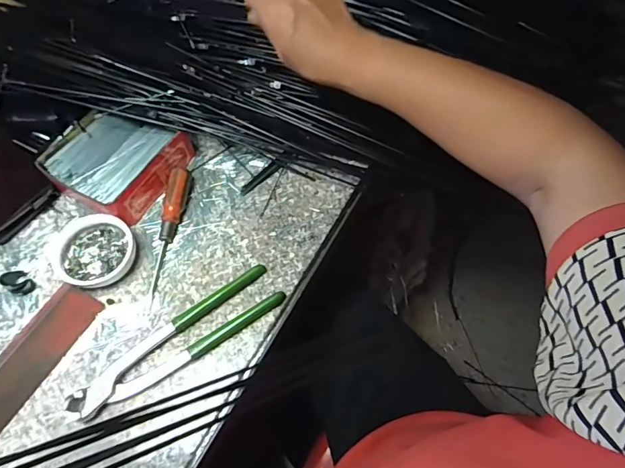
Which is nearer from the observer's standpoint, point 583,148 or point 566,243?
point 566,243

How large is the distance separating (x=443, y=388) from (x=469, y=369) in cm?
59.0

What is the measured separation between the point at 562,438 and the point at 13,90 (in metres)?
0.552

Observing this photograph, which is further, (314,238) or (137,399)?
(314,238)

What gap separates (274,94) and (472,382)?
0.975 metres

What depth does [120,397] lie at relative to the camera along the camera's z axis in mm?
400

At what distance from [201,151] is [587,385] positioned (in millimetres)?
443

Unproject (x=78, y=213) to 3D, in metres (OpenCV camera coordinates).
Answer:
(-0.250, -0.022, 0.490)

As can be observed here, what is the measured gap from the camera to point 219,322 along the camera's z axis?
0.429 meters

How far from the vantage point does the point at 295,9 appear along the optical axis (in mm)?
377

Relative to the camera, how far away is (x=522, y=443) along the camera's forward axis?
0.786ft

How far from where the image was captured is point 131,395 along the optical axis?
402 millimetres

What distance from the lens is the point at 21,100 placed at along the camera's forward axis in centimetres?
46.8

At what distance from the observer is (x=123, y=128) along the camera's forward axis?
0.500m

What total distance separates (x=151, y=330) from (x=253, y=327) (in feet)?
0.316

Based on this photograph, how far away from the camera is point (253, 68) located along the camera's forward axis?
49.0cm

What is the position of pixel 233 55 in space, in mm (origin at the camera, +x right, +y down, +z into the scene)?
(-86, -196, 490)

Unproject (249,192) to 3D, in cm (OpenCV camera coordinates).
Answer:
(-7.0, -4.7, 49.4)

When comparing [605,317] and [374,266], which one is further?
[374,266]

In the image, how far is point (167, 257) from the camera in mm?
460

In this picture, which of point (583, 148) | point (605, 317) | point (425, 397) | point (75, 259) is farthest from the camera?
point (425, 397)

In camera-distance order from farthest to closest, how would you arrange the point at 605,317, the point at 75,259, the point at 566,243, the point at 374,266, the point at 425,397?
the point at 374,266
the point at 425,397
the point at 75,259
the point at 566,243
the point at 605,317

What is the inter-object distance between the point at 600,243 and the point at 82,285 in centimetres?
43.4
